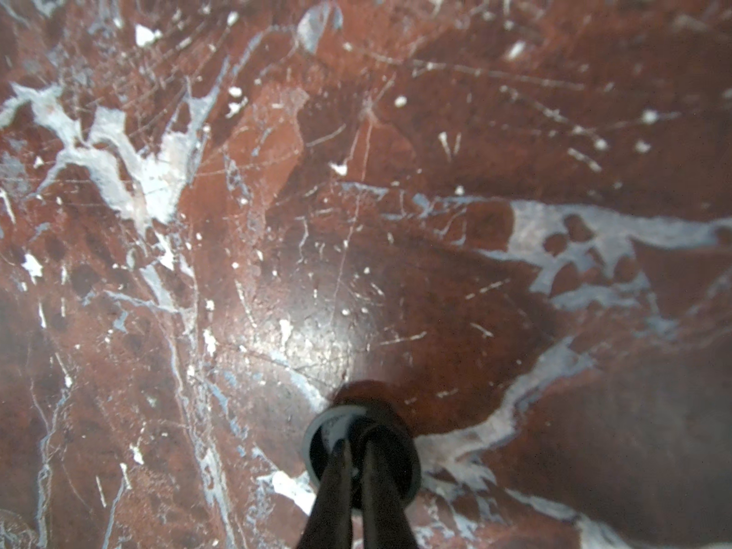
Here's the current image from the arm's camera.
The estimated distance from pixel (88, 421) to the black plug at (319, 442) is 10.8 cm.
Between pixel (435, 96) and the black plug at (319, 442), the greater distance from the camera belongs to the black plug at (319, 442).
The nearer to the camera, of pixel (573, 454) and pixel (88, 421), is pixel (573, 454).
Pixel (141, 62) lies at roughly 8.8 cm from the camera.
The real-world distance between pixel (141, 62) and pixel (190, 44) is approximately 1.8 cm.
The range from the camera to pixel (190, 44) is 8.4 cm.
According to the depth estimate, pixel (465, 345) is 8.5 cm from the camera.
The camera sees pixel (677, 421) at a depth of 7.7 cm.
